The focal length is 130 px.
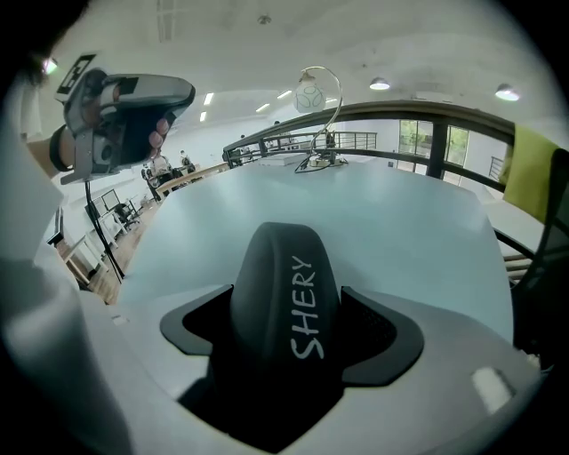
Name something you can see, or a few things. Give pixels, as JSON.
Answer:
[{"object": "black glasses case", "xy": [287, 293]}]

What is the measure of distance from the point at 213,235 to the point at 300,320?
0.618 feet

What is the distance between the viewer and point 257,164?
81.3cm

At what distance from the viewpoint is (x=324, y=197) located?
26.3 cm

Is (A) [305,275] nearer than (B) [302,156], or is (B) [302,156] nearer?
(A) [305,275]

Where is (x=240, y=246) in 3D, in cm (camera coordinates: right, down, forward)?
(-6.0, 3.4, 17.5)

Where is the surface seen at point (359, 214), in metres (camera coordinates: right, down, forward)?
(0.118, -0.011, 0.195)

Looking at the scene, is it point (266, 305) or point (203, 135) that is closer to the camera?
point (266, 305)

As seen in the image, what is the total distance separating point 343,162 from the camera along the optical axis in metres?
0.492

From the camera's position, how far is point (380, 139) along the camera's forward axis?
14.504 ft

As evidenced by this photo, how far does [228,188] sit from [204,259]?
34.1 cm

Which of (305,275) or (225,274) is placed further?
(225,274)

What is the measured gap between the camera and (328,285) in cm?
9.8

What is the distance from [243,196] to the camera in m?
0.344

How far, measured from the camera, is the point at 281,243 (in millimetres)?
110

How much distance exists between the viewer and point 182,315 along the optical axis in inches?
2.59

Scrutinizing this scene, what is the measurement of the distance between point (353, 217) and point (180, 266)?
0.864 ft

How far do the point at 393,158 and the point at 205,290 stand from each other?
0.761m
